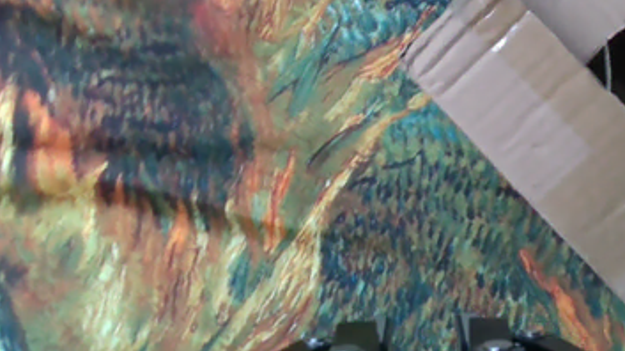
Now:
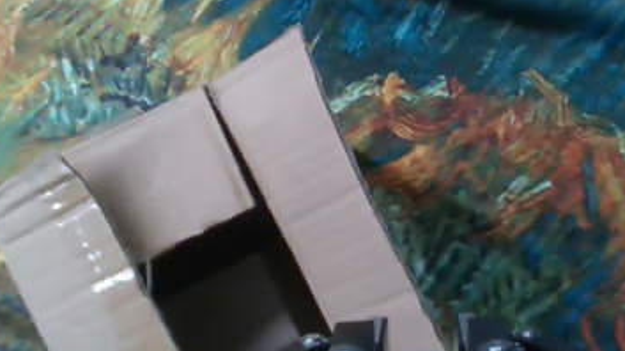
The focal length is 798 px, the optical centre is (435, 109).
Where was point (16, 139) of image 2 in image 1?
[317, 69]
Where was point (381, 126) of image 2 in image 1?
out of view
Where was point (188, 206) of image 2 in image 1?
[605, 5]
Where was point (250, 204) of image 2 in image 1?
out of view
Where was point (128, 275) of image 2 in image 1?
[583, 76]
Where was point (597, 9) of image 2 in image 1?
out of view
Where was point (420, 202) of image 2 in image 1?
out of view
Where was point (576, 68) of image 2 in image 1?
out of view
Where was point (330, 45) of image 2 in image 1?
out of view
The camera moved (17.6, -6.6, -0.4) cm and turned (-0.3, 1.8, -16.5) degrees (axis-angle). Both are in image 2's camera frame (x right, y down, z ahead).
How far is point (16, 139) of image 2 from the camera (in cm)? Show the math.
Same point in image 1: (317, 69)
Lens distortion: small
With the camera's turn undone = (317, 69) rotated by (0.3, -1.8, 16.5) degrees = (308, 29)
Parallax in x = 308 - 16 = 292 px
Pixels from centre = 308 - 435 = -127 px
Depth = (focal length * move right - pixels from centre * move ahead) / parallax = (798 * 17.6 - (-127) * (-0.4)) / 292 = (14044.8 - 50.8) / 292 = 13994 / 292 = 47.9 cm
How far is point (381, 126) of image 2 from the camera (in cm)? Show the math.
Same point in image 1: out of view, so can't triangulate
Depth ≈ 48.6 cm
